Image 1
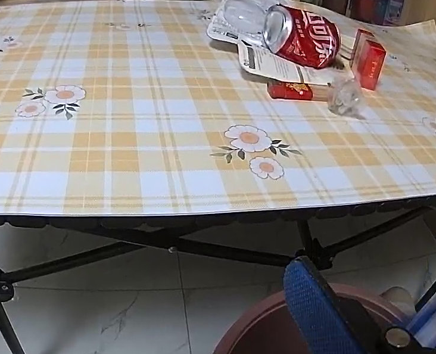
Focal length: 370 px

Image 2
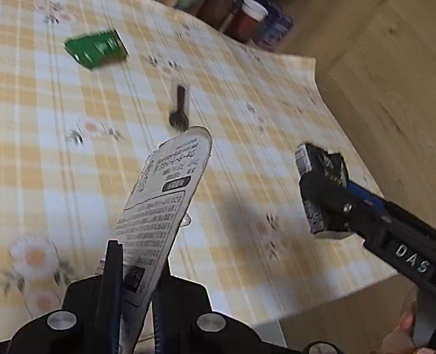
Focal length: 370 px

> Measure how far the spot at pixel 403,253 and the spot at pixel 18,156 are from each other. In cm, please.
30.7
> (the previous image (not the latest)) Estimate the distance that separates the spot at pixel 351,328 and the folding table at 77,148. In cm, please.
23.3
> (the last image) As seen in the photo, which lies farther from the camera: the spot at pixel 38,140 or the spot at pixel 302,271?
spot at pixel 302,271
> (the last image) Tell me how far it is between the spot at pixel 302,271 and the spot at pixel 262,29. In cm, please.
72.4
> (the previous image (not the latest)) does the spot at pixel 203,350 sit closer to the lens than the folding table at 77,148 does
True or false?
False
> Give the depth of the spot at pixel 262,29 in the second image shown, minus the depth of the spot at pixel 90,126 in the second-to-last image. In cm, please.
66.8
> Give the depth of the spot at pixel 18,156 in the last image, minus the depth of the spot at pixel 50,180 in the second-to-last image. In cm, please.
6.7
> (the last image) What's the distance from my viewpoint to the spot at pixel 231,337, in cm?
7.3
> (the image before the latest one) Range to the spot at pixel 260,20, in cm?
49.0
